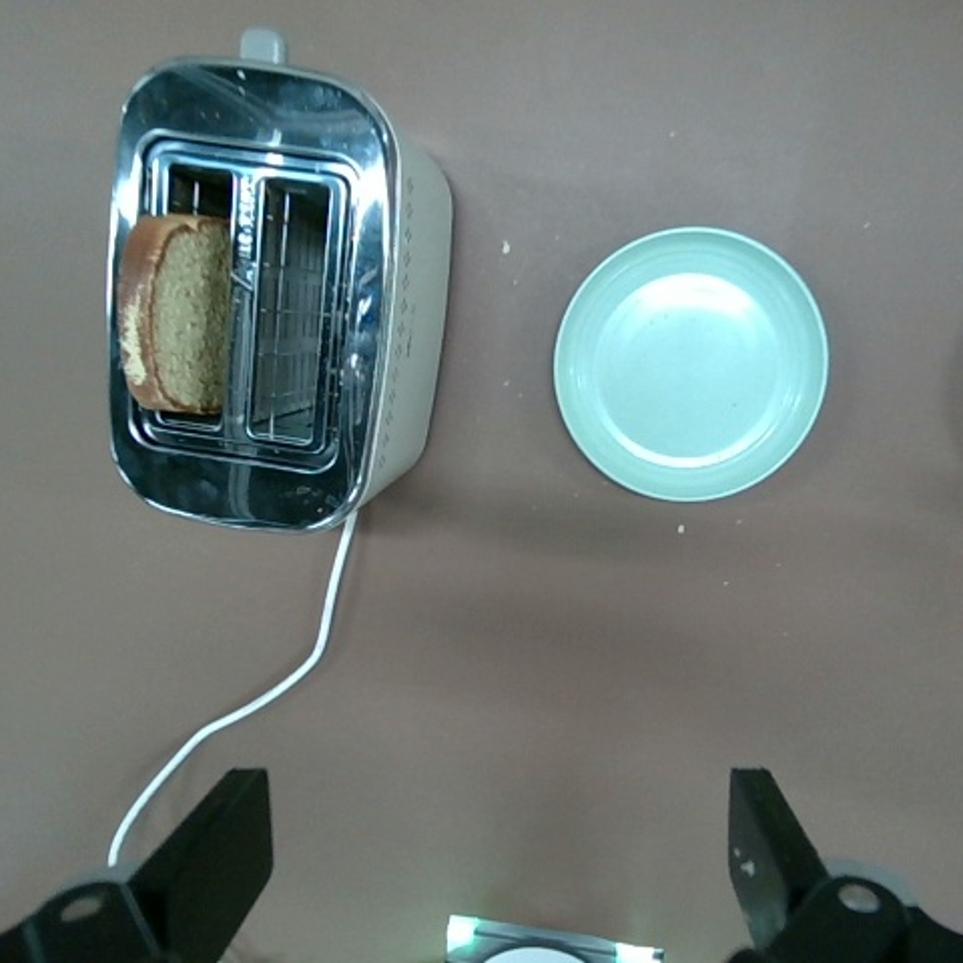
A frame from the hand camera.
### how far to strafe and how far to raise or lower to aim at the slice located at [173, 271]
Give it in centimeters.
Left 18.2 cm and up 15.2 cm

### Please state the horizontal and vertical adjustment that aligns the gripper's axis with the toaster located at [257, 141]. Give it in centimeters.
Left 14.1 cm and up 22.0 cm

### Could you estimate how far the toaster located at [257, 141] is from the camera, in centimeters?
39.6 cm

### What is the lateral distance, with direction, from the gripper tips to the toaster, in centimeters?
Left 14.1 cm

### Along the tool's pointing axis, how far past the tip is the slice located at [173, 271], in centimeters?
24.0 cm

